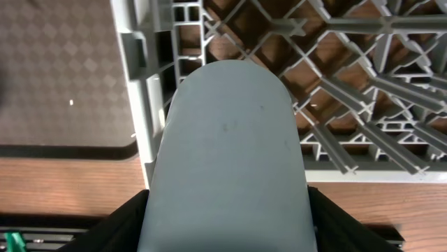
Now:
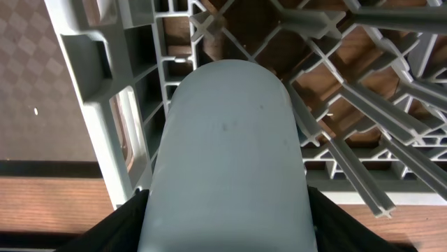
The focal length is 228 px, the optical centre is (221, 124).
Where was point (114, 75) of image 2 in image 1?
[148, 65]
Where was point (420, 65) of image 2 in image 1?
[380, 63]
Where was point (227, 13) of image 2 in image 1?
[229, 22]
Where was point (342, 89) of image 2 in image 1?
[321, 82]
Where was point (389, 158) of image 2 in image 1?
[364, 141]
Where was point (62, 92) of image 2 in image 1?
[94, 85]
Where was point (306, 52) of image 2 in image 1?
[292, 53]
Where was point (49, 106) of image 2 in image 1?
[82, 97]
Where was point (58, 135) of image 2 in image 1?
[87, 123]
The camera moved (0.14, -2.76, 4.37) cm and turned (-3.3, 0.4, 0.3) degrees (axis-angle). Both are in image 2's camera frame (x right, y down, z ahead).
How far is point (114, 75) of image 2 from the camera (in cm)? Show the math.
In image 1: (148, 65)
Lens distortion: small
Corrected for the turn = (148, 65) rotated by (3.3, -0.4, -0.3) degrees = (145, 51)
Shift in x = 145 - 114 = 31 px
Pixels from centre = 145 - 221 = -76 px
Depth = (focal length · move right - pixels from centre · move ahead) / shift = (228 · 0.14 - (-76) · 4.37) / 31 = (31.92 - (-332.12)) / 31 = 364.04 / 31 = 11.7 cm
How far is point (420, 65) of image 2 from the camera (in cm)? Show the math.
In image 1: (380, 63)
Lens distortion: small
Corrected for the turn = (380, 63) rotated by (3.3, -0.4, -0.3) degrees = (380, 48)
Shift in x = 380 - 420 = -40 px
Pixels from centre = 380 - 221 = 159 px
Depth = (focal length · move right - pixels from centre · move ahead) / shift = (228 · 0.14 - 159 · 4.37) / (-40) = (31.92 - 694.83) / (-40) = -662.91 / (-40) = 16.6 cm
